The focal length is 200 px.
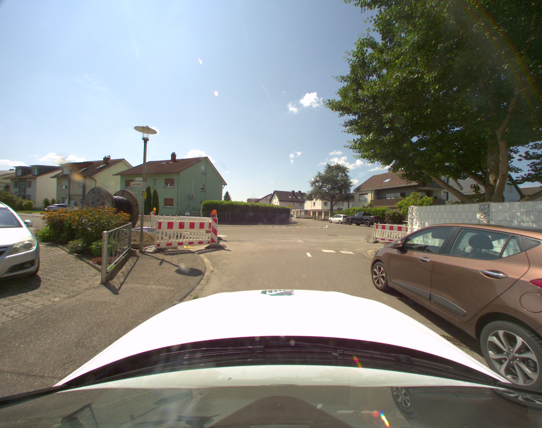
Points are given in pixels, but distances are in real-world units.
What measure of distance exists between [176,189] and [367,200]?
34.6 metres

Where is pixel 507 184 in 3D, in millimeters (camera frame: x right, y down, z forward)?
(7818, -937, 6816)

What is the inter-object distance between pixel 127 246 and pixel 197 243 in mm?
2306

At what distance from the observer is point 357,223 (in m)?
31.6

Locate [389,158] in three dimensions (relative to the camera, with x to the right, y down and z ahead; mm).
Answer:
(4248, -2000, 7518)

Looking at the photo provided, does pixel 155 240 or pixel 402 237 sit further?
pixel 155 240

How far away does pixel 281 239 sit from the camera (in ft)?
35.9

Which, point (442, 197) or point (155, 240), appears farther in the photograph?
point (442, 197)

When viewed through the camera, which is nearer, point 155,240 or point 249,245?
point 155,240

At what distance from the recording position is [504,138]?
5.04 m

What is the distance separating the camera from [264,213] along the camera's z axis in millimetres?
25140

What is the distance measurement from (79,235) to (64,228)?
1517 millimetres

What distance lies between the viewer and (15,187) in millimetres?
42372

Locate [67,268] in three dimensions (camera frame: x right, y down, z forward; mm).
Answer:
(-4671, 1227, 4560)

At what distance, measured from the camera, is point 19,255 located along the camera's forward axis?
352 cm

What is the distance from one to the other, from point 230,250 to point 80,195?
40853 millimetres

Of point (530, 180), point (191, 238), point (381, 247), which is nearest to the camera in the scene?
point (381, 247)

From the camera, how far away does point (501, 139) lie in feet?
16.7

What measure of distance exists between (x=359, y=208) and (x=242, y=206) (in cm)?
2177

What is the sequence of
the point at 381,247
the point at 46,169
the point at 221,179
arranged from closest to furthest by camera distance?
the point at 381,247, the point at 221,179, the point at 46,169

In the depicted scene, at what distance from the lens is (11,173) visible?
47276mm

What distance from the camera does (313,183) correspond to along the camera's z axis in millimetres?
48166

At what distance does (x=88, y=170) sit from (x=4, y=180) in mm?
30279
